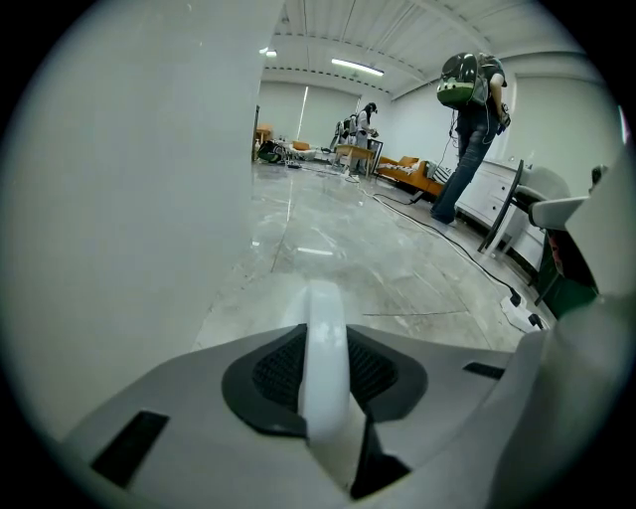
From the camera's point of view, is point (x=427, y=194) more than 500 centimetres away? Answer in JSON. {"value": false}
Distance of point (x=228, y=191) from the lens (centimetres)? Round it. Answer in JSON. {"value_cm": 17}
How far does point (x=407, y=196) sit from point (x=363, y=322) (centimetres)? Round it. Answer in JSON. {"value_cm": 204}
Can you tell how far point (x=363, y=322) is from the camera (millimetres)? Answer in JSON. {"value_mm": 186}
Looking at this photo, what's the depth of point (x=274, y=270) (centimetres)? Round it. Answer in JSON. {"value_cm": 24}
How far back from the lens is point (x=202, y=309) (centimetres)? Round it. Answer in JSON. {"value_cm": 14}
